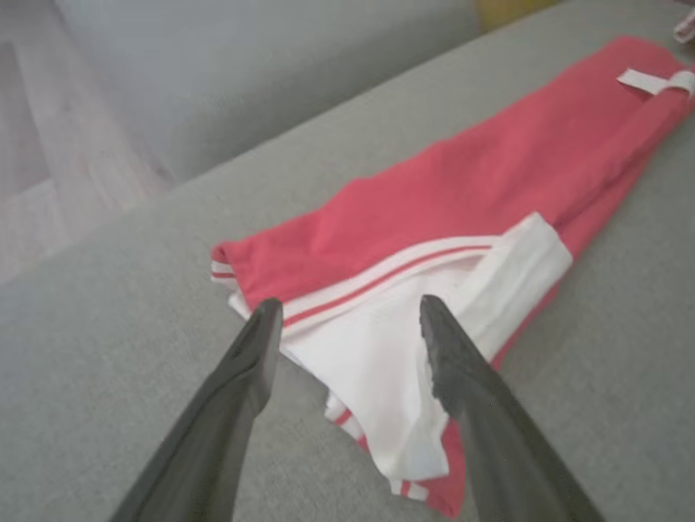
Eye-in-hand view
Relative to the camera, the point at (244, 42) sits at a depth of 478 mm.
As the crow flies, the point at (196, 48) to the point at (526, 269) is 519 mm.
By my estimate, the point at (565, 408) is 165 mm from the camera.
From the camera, the point at (196, 48) is more distant than the point at (370, 489) by 329 mm.
In camera coordinates, the point at (526, 269) has a depth of 152 mm.
The point at (414, 201) sits 207 mm from the camera.
